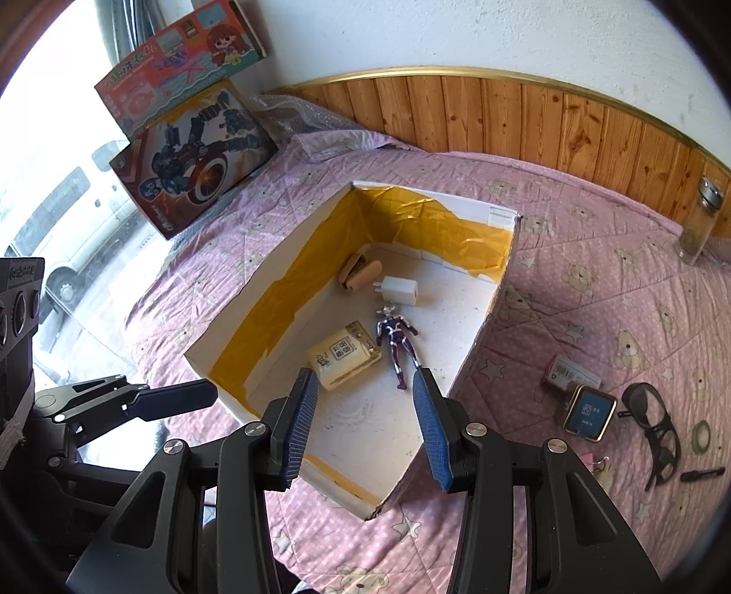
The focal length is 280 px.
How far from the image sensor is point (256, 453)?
7.1 cm

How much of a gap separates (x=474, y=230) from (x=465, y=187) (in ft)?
0.850

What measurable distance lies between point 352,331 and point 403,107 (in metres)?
0.598

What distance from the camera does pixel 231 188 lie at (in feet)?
2.378

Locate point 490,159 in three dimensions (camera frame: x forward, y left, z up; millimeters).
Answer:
(550, -302, 337)

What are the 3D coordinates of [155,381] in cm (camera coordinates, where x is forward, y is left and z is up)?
(37.0, 35.0, -13.4)

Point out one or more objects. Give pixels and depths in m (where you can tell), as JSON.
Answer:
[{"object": "white charger", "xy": [400, 291], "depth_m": 0.344}, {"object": "glass shaker jar", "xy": [698, 223]}, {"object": "pen", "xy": [701, 475]}, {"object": "tape ring", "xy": [701, 433]}, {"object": "gold tissue pack", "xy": [344, 356], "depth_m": 0.306}, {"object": "tan stapler", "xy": [359, 273], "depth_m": 0.383}]

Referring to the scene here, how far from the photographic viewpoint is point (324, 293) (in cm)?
39.3

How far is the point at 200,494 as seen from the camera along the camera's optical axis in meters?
0.061

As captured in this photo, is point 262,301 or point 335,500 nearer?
point 335,500

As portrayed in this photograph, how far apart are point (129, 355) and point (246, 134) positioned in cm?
69.1

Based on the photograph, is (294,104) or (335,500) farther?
(294,104)

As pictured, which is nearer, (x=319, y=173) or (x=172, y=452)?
(x=172, y=452)

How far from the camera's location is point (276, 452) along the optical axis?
0.071m

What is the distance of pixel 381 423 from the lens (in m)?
0.276

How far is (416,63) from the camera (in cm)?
46.8

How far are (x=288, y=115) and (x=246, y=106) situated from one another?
0.467 ft

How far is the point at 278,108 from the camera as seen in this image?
682mm
